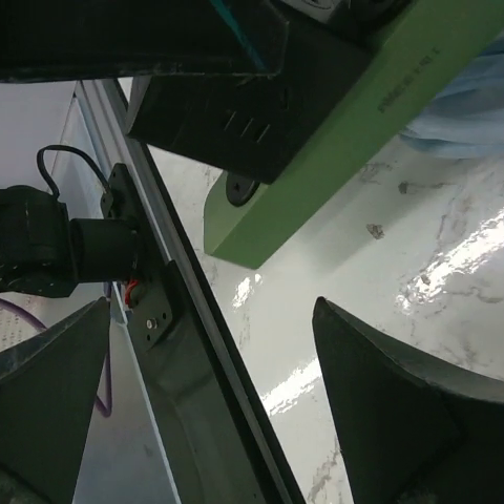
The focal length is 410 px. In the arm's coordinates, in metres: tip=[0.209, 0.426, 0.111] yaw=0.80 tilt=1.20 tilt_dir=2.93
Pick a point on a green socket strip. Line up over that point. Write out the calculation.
Green socket strip: pixel (423, 49)
Spot straight below the gripper: (371, 297)
Gap right in the picture ~ 0.064 m
Gap up in the picture ~ 0.079 m
Picture right, in the arm's axes = (cos(yaw), sin(yaw)) = (cos(0.80), sin(0.80)) = (0.697, 0.717)
Picture up, in the arm's axes = (-sin(yaw), cos(yaw)) = (-0.717, 0.697)
Move = gap right * picture right + gap up * picture up = 0.064 * (0.697, 0.717) + 0.079 * (-0.717, 0.697) = (-0.012, 0.101) m
New position = tip + move = (0.209, 0.426) + (-0.012, 0.101) = (0.197, 0.527) m
Distance to move = sqrt((-0.012)**2 + 0.101**2) = 0.102 m
Lined up already (within 0.02 m)? 0.102 >= 0.02, so no
